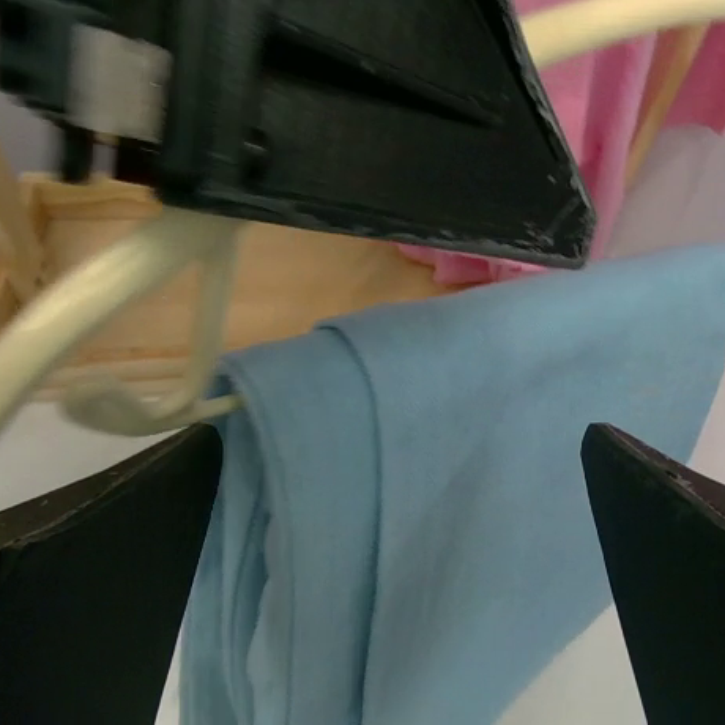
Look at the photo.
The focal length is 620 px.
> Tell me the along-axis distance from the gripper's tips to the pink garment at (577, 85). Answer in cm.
17.1 cm.
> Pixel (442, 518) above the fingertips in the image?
No.
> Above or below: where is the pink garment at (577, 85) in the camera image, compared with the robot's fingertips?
The pink garment at (577, 85) appears above the robot's fingertips in the camera image.
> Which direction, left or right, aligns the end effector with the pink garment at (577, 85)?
From what I can see, right.
